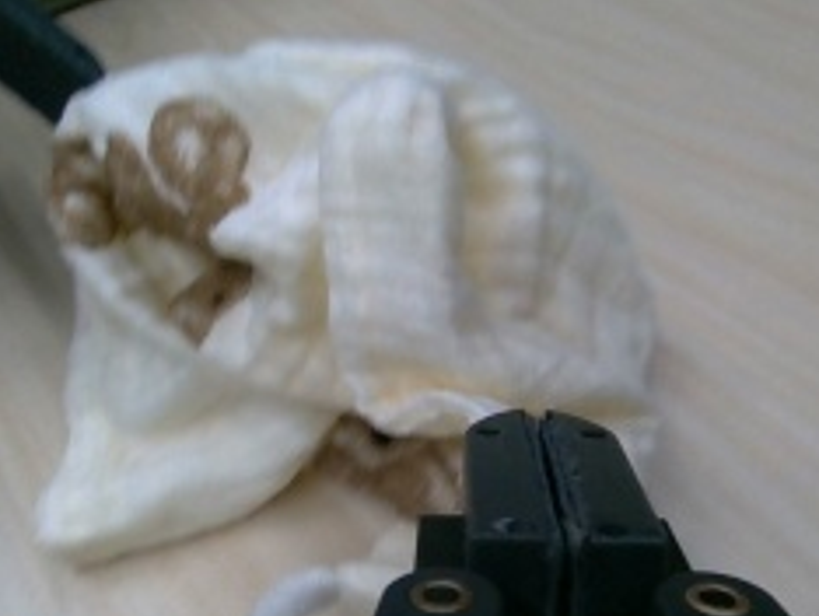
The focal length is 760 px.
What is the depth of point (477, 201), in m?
0.139
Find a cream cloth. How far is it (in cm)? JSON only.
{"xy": [435, 306], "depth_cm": 12.7}
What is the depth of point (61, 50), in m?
0.189
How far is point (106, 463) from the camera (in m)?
0.172
